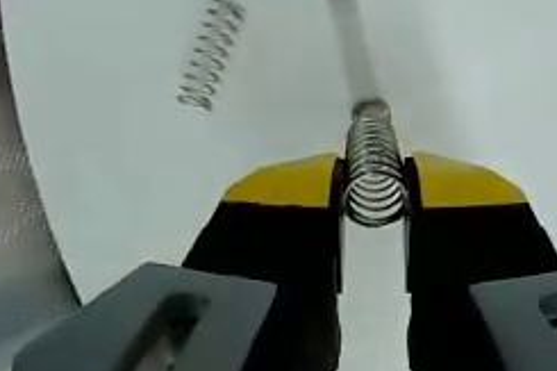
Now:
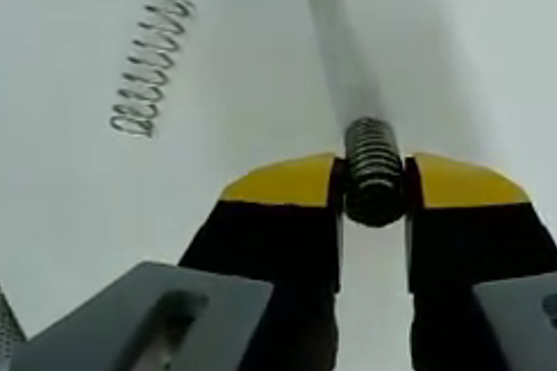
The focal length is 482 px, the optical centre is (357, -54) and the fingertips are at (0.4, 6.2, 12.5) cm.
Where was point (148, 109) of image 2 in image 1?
[207, 89]
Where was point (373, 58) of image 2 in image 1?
[383, 60]
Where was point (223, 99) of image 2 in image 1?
[267, 81]
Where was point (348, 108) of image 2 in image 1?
[359, 101]
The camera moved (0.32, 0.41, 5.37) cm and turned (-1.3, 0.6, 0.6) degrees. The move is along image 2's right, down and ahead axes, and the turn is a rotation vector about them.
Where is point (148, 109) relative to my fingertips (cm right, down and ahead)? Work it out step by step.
Match in image 1: (207, 89)
Lens distortion: too large to triangulate
Estimated depth ≈ 15.2 cm
Right of the camera ≈ -7.4 cm
Down from the camera ≈ 5.8 cm
From the fingertips = (right, down, depth) - fingertips = (-7.4, 5.8, 15.2) - (0.4, 6.2, 12.5) = (-7.8, -0.4, 2.7) cm
Between the fingers? no
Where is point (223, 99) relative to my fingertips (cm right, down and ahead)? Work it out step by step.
Match in image 1: (267, 81)
Lens distortion: noticeable, but triangulation still works here
With the camera's turn undone = (267, 81) rotated by (1.3, -0.6, -0.6) degrees = (264, 70)
Disparity in x = 264 - 223 = 41 px
Pixels from centre = 264 - 357 = -93 px
Depth = (focal length × move right - pixels from centre × move ahead) / disparity = (482 × 0.32 - (-93) × 5.37) / 41 = (154.24 - (-499.41)) / 41 = 653.65 / 41 = 15.9 cm
Right of the camera ≈ -4.7 cm
Down from the camera ≈ 5.4 cm
From the fingertips = (right, down, depth) - fingertips = (-4.7, 5.4, 15.9) - (0.4, 6.2, 12.5) = (-5.1, -0.8, 3.4) cm
Between the fingers? no
